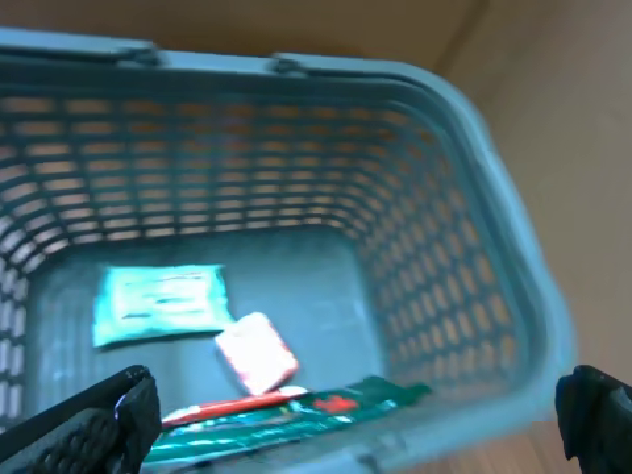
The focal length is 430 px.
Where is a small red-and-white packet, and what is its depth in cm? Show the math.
Pixel: (256, 353)
Edges: (234, 323), (279, 386)
Apparent size = sqrt((279 - 234)^2 + (386 - 323)^2) = 77 px
True size ≈ 8.1 cm
Distance from the camera = focal length * true size / apparent size = 430 * 8.1 / 77 = 45.2 cm
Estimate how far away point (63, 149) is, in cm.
33.3
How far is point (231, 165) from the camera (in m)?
0.407
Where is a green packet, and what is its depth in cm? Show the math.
Pixel: (159, 303)
Edges: (155, 266), (164, 335)
Apparent size = sqrt((164 - 155)^2 + (335 - 266)^2) = 70 px
True size ≈ 7.3 cm
Distance from the camera = focal length * true size / apparent size = 430 * 7.3 / 70 = 44.8 cm
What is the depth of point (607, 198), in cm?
54.4
